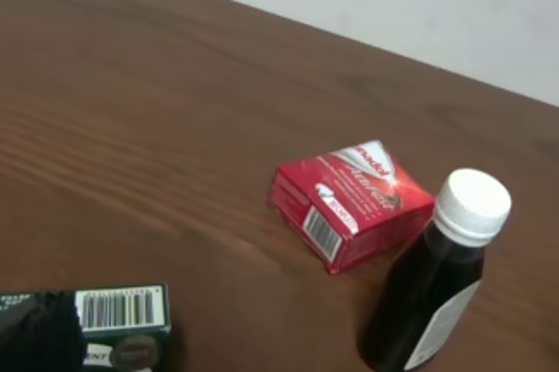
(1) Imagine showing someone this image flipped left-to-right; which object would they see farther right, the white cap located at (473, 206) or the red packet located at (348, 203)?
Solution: the red packet
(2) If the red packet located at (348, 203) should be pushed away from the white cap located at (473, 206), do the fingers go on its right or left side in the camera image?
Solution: right
